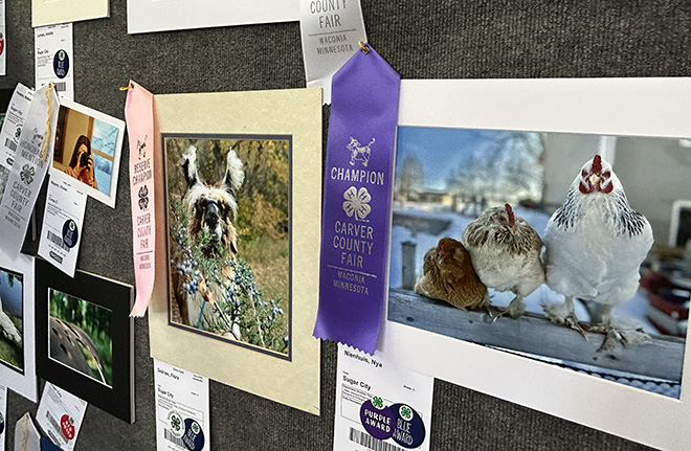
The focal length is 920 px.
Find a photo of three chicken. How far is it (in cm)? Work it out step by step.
Position in the image: (521, 228)
Endpoints: (396, 172), (681, 356)
Apparent size = sqrt((681 - 396)**2 + (356 - 172)**2) = 339 px
True size ~ 20.0 cm
Depth = focal length * true size / apparent size = 920 * 20.0 / 339 = 54.3 cm
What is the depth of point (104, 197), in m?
0.752
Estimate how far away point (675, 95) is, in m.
0.502
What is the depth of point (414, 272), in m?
0.583
